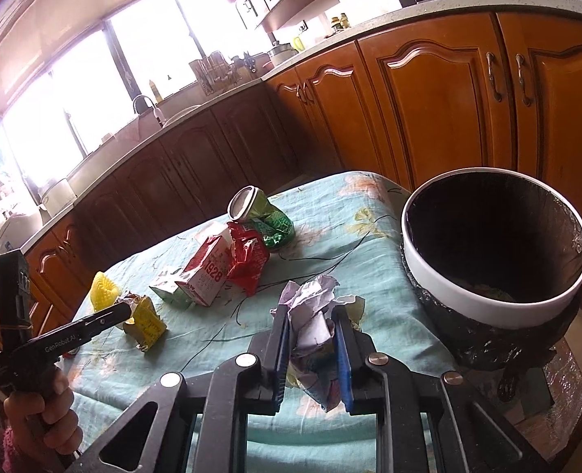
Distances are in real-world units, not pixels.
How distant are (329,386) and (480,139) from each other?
0.61 meters

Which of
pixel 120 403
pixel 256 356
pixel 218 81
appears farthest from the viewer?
pixel 218 81

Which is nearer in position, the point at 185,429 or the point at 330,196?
the point at 185,429

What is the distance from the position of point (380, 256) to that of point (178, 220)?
1.44 metres

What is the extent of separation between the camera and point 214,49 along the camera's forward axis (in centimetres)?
160.3

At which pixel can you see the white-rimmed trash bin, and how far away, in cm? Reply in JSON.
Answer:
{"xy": [495, 310], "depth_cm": 11.9}

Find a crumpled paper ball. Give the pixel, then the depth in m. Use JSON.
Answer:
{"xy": [312, 314], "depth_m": 0.116}

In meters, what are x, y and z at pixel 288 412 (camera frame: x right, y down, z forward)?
(-0.004, 0.121, 0.144)

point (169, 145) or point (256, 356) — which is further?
point (169, 145)

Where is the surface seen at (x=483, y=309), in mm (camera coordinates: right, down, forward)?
(126, 47, 126)

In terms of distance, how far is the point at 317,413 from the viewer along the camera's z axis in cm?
13.6

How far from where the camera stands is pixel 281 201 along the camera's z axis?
1.385 ft

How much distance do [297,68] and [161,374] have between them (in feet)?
3.78

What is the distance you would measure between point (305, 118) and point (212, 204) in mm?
744

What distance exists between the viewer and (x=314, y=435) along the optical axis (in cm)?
12.4

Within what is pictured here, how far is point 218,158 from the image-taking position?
1406 millimetres

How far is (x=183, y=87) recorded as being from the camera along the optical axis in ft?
4.91

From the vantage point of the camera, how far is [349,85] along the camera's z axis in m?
0.74

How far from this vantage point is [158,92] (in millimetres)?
1482
